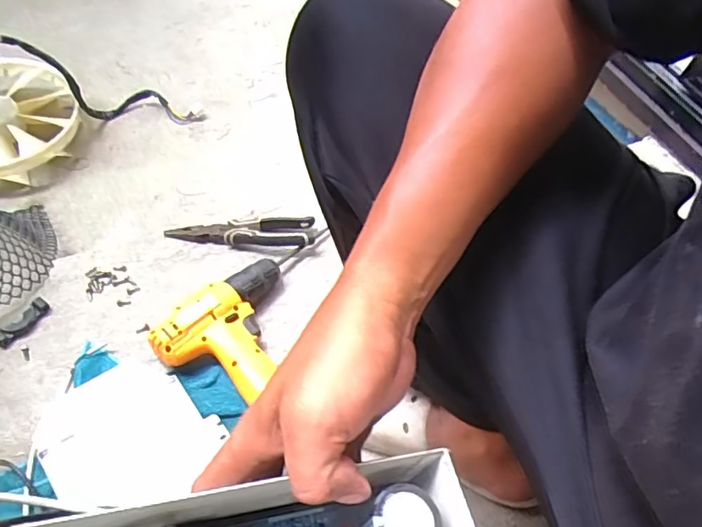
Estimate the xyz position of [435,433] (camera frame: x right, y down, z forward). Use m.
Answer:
(0.086, 0.174, 0.560)

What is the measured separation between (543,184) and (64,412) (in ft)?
1.705

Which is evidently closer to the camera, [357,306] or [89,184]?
[357,306]

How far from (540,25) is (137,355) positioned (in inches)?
21.53

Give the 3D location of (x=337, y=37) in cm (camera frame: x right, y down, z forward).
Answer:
(-1.0, -16.4, 39.3)

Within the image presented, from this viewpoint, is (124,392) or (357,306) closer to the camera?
(357,306)

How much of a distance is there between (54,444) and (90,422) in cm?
3.9

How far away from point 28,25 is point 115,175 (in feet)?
1.754

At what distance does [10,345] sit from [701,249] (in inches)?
27.19

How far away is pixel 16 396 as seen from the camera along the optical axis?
23.61 inches

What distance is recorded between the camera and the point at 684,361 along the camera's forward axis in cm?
22.0

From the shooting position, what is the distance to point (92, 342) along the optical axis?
637 millimetres

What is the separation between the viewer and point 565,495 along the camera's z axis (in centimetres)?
31.5

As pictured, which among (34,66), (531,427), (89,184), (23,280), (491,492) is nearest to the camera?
(531,427)

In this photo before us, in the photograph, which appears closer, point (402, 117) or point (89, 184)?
point (402, 117)

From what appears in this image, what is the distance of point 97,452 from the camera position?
1.809ft

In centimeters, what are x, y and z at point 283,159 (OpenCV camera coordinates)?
(-12.2, -18.8, 97.0)

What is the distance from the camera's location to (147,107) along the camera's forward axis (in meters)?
0.995

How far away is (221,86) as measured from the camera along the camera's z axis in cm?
104.8

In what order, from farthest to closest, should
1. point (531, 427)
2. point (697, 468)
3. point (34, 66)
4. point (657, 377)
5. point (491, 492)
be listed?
1. point (34, 66)
2. point (491, 492)
3. point (531, 427)
4. point (657, 377)
5. point (697, 468)

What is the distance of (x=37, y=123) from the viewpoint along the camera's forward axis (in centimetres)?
91.2

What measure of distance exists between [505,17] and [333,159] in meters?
0.145

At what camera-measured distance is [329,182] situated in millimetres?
402
